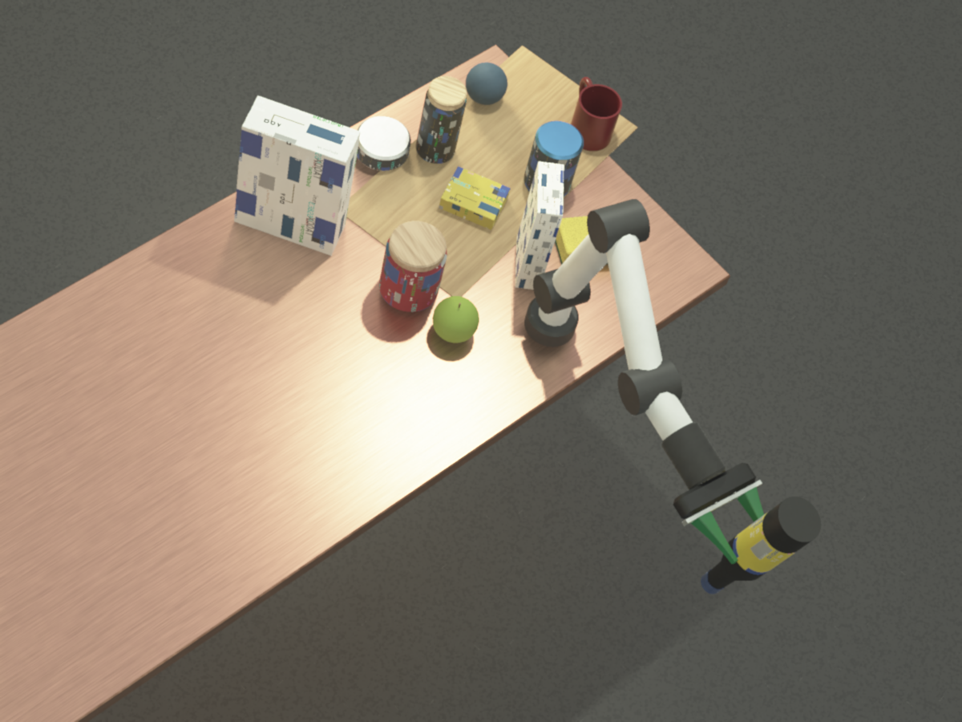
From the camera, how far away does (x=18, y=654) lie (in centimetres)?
256.0

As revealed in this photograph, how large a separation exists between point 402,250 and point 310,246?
184 mm

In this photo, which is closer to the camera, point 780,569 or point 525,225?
point 525,225

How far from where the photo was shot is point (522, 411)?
2871mm

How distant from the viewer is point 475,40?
408.9 centimetres

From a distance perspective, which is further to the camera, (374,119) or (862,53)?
(862,53)

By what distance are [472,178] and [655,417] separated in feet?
2.066

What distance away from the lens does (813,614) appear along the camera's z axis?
349.8cm

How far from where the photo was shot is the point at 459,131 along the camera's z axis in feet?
10.007

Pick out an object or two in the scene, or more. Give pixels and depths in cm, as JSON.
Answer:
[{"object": "ball", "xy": [486, 83], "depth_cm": 310.9}]

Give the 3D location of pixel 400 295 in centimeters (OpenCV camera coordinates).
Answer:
(-11.6, -9.4, 289.3)

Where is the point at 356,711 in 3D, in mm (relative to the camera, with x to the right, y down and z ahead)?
(-203, 572, 3273)

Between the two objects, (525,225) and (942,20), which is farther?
(942,20)

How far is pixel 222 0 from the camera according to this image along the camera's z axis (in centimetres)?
404.3

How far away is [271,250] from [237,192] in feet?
0.340

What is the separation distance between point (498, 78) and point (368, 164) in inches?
9.88

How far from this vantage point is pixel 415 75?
13.172ft

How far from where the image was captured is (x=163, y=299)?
2.880 meters
